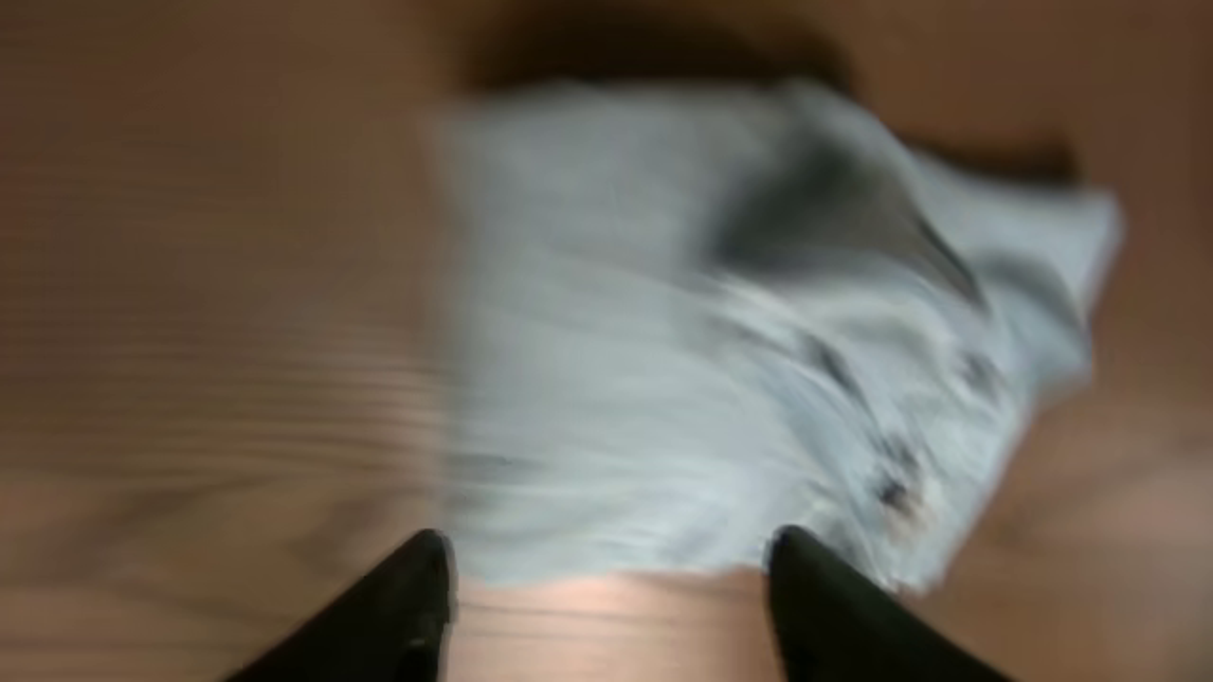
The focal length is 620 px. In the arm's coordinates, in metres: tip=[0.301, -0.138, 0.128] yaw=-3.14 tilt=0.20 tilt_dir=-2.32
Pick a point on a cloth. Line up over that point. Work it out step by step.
Cloth: at (768, 330)
Where the gripper would land: (557, 317)
Error right in the picture ≈ 0.080 m
Error up in the picture ≈ -0.005 m
Picture right, in the arm's axes = (cos(yaw), sin(yaw)) = (cos(-3.14), sin(-3.14)) = (-1.000, -0.002)
Picture up, in the arm's axes = (-sin(yaw), cos(yaw)) = (0.002, -1.000)
Move = error right × picture right + error up × picture up = 0.080 × (-1.000, -0.002) + (-0.005) × (0.002, -1.000) = (-0.080, 0.005) m
Target = tip + move = (0.301, -0.138) + (-0.080, 0.005) = (0.221, -0.133) m
Length of the move = √((-0.080)² + 0.005²) = 0.080 m
Already lined up (within 0.02 m)? 0.080 ≥ 0.02, so no
